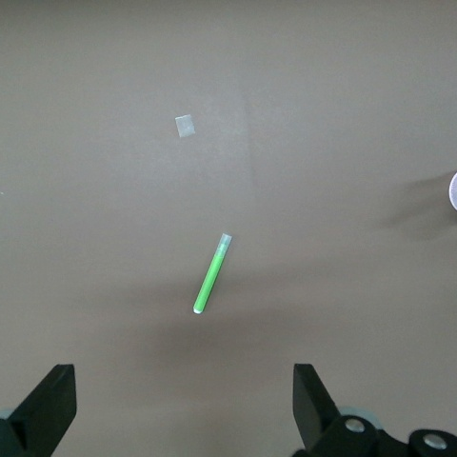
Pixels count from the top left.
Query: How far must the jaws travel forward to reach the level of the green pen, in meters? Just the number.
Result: 0.409
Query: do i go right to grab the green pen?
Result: yes
